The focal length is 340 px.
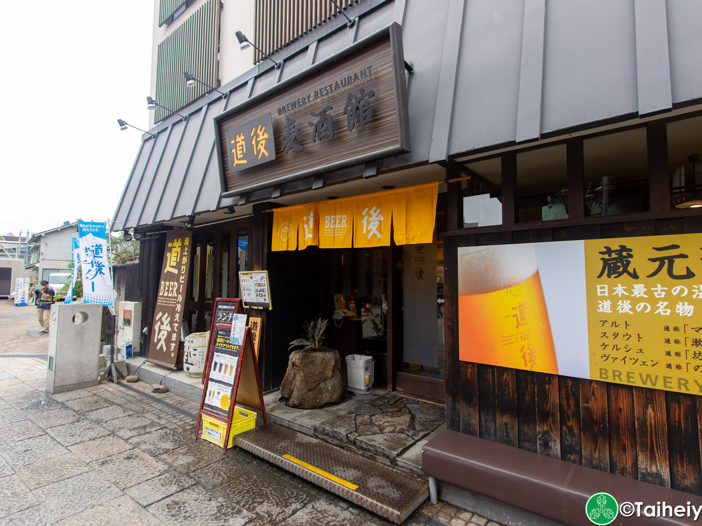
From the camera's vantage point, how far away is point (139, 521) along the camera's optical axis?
3494 mm

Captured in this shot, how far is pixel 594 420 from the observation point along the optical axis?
324 centimetres

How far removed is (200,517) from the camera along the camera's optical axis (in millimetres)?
3550

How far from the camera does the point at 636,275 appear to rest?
3085 mm

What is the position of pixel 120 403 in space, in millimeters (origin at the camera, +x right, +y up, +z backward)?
(-4606, -2816, -6911)

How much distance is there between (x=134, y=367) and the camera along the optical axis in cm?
875

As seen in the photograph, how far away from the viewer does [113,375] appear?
27.4ft

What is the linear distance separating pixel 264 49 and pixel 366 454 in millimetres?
9009

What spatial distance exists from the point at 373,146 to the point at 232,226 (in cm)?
507

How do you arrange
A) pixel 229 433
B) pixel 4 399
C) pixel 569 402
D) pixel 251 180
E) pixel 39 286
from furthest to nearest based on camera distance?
pixel 39 286 > pixel 4 399 > pixel 251 180 > pixel 229 433 > pixel 569 402

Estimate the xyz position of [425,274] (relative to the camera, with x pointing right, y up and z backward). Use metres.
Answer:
(1.40, -0.22, -6.31)

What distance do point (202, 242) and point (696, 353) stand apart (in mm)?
9506

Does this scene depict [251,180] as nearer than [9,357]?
Yes

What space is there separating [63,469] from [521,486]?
547cm

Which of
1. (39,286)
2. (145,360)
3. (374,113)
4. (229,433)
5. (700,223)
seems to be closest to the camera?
(700,223)

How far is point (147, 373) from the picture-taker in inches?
327

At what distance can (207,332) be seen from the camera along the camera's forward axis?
333 inches

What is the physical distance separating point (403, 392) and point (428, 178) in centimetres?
394

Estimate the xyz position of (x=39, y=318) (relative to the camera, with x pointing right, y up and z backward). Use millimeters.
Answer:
(-13769, -2454, -15404)

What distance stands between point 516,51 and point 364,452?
16.8ft

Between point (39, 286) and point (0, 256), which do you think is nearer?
point (39, 286)

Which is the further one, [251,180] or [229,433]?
[251,180]

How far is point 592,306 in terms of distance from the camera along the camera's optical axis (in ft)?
10.8
